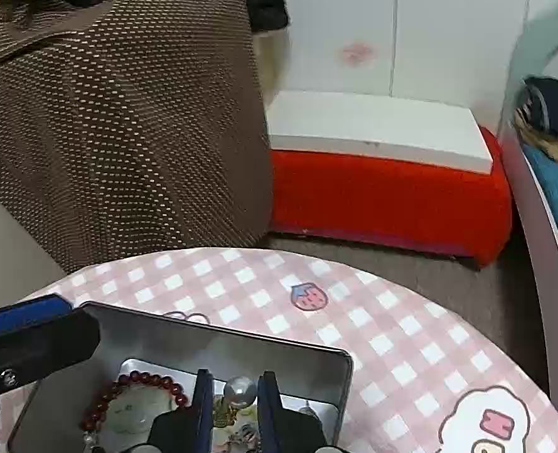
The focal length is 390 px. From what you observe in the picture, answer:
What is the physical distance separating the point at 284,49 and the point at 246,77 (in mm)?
400

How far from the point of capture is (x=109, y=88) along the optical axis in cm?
48.3

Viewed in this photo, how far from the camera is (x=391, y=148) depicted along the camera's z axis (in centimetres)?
96.4

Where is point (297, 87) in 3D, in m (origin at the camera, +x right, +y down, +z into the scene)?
(0.070, -0.462, 1.229)

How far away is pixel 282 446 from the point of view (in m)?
0.080

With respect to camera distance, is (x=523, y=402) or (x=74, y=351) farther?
(x=523, y=402)

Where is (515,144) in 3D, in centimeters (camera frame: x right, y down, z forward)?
(69.5, -26.3, 96.9)

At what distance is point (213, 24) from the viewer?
0.669 m

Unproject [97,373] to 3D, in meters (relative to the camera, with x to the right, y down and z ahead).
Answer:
(-0.106, 0.085, 0.198)

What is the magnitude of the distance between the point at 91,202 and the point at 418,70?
997 millimetres

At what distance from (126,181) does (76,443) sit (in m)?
0.460

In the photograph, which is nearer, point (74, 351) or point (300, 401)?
point (74, 351)

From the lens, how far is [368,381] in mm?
213

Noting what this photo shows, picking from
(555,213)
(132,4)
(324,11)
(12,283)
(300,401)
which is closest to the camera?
(300,401)

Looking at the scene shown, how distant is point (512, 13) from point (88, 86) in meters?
1.115

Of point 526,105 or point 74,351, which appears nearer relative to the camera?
point 74,351

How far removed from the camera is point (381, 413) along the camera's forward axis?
0.648 feet

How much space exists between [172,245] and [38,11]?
0.718 metres

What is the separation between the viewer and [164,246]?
649 mm

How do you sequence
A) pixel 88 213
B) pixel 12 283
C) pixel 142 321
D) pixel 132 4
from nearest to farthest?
pixel 142 321
pixel 132 4
pixel 88 213
pixel 12 283

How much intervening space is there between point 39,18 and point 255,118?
1.969 feet

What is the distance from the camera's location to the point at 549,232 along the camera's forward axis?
0.729 m

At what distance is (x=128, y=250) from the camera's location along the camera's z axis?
653 millimetres
